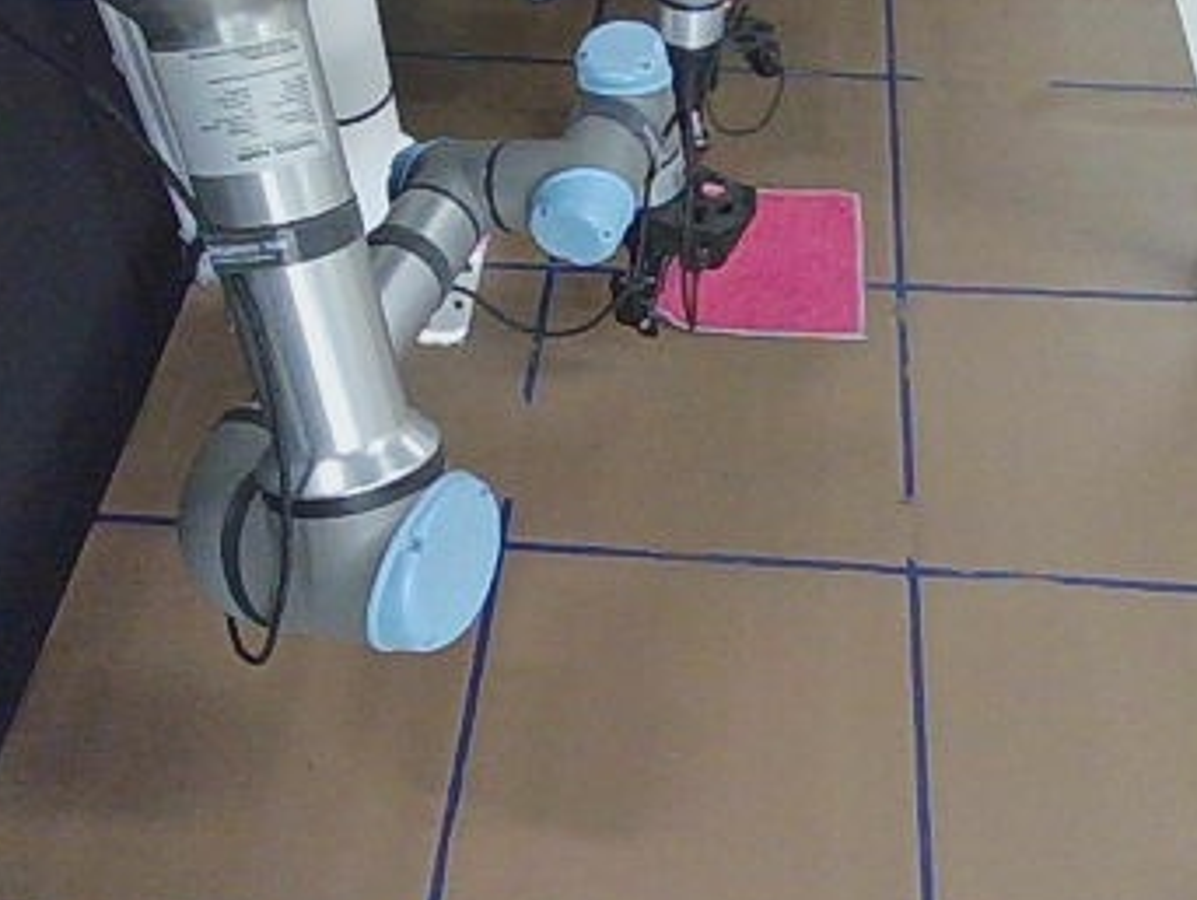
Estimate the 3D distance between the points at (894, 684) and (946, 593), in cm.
11.6
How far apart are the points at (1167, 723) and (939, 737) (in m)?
0.20
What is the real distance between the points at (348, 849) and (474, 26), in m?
1.21
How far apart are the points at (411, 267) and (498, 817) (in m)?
0.45
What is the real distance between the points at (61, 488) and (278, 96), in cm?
87.3
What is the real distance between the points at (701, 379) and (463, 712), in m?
0.46
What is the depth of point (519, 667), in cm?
117.7
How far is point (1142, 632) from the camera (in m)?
1.20
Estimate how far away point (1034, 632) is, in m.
1.20
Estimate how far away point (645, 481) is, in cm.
130.4
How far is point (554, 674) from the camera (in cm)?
117.3
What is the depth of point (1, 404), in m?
1.25
